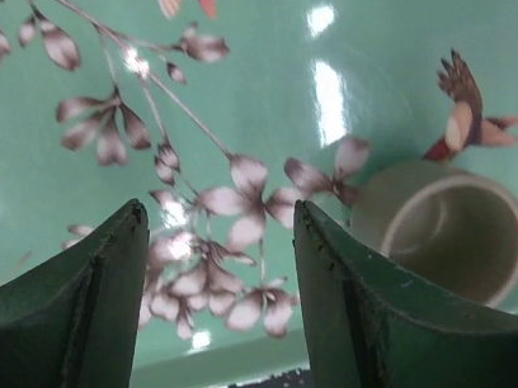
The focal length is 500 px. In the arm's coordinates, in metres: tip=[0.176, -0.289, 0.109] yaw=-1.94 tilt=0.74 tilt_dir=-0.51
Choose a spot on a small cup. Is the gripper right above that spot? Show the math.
Small cup: at (448, 223)
Going straight down, the gripper lands at: (199, 162)
Offset right in the picture: about 0.123 m
Offset up in the picture: about -0.033 m
Picture right, in the arm's axes = (cos(yaw), sin(yaw)) = (cos(-1.94), sin(-1.94)) = (-0.361, -0.933)
Picture up, in the arm's axes = (-sin(yaw), cos(yaw)) = (0.933, -0.361)
Move = offset right * picture right + offset up * picture up = 0.123 * (-0.361, -0.933) + (-0.033) * (0.933, -0.361) = (-0.075, -0.103) m
New position = tip + move = (0.176, -0.289) + (-0.075, -0.103) = (0.101, -0.392) m
Distance to move = sqrt((-0.075)^2 + (-0.103)^2) = 0.127 m
Lined up (within 0.02 m)? 0.127 >= 0.02, so no
